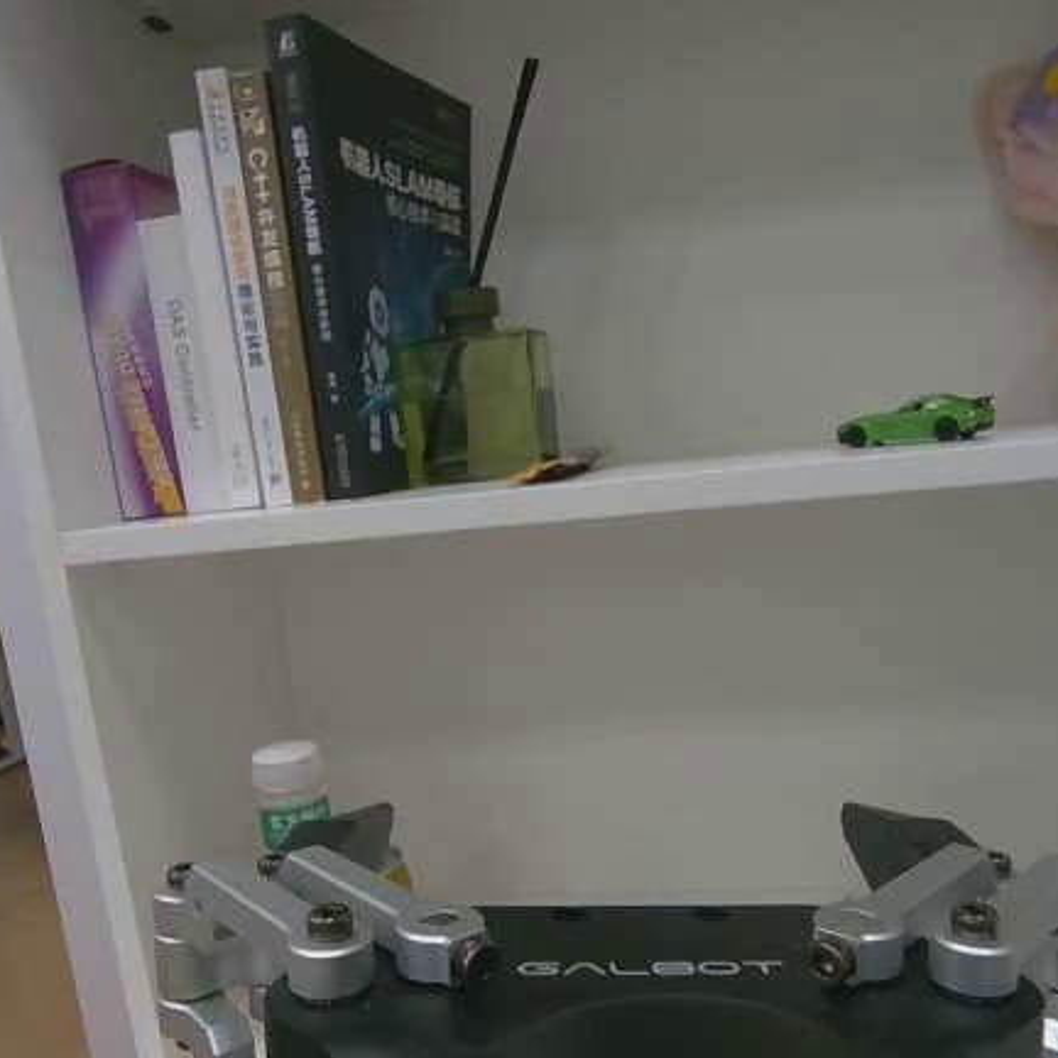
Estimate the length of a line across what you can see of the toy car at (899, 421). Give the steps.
Real size ≈ 8.0 cm
Opposite edges: (840, 425), (996, 415)
Apparent size = sqrt((996 - 840)^2 + (425 - 415)^2) = 156 px
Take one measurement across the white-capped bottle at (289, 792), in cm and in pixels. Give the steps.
Real size ≈ 4.0 cm
Opposite edges: (257, 797), (327, 787)
Apparent size = sqrt((327 - 257)^2 + (797 - 787)^2) = 71 px
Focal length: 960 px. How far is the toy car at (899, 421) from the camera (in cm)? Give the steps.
Depth = focal length * real size / apparent size = 960 * 8.0 / 156 = 49.2 cm
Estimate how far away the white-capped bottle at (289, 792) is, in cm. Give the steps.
Depth = focal length * real size / apparent size = 960 * 4.0 / 71 = 54.1 cm
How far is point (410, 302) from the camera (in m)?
0.612
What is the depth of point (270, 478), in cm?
55.5
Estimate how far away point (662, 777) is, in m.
0.748
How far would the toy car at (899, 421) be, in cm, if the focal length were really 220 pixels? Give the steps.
Depth = focal length * real size / apparent size = 220 * 8.0 / 156 = 11.3 cm
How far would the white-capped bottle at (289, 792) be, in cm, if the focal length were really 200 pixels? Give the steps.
Depth = focal length * real size / apparent size = 200 * 4.0 / 71 = 11.3 cm
